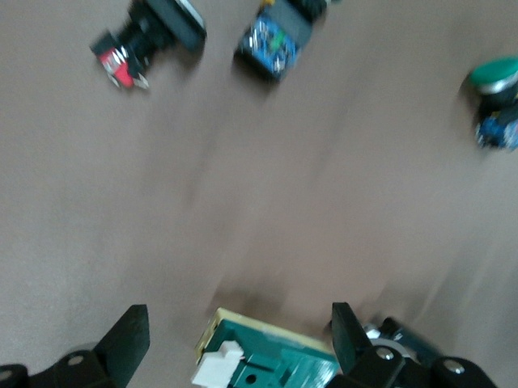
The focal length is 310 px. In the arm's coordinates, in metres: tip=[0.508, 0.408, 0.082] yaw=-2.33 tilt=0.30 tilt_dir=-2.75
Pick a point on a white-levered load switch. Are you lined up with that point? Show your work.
White-levered load switch: at (275, 364)
Going straight down, the gripper lands at: (215, 246)
Offset right in the picture ≈ 0.035 m
Offset up in the picture ≈ -0.082 m
Picture right, in the arm's axes = (cos(yaw), sin(yaw)) = (cos(-2.33), sin(-2.33)) = (-0.688, -0.725)
Picture up, in the arm's axes = (-sin(yaw), cos(yaw)) = (0.725, -0.688)
Move = offset right × picture right + offset up × picture up = 0.035 × (-0.688, -0.725) + (-0.082) × (0.725, -0.688) = (-0.084, 0.031) m
Target = tip + move = (0.508, 0.408) + (-0.084, 0.031) = (0.424, 0.439) m
Length of the move = √((-0.084)² + 0.031²) = 0.090 m
Lined up (within 0.02 m)? 0.090 ≥ 0.02, so no
